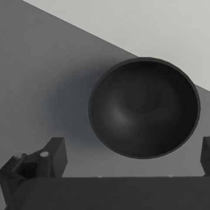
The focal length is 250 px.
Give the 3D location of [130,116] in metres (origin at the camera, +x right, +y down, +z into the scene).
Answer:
(0.033, 0.015, 0.328)

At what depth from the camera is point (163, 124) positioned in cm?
31.7

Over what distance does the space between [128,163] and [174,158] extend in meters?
0.07

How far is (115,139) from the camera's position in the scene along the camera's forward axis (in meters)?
0.31

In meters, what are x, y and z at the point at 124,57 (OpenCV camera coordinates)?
(0.023, -0.057, 0.302)

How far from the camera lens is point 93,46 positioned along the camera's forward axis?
301mm

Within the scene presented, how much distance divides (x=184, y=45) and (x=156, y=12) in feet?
0.17

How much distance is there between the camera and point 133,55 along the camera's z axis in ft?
0.98

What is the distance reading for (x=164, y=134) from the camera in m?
0.31

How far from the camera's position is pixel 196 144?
342 mm

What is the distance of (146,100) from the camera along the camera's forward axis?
318mm

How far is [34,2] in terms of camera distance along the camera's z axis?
28.8 centimetres

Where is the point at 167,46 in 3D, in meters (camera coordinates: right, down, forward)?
(0.073, -0.068, 0.291)

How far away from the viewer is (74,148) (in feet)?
1.20
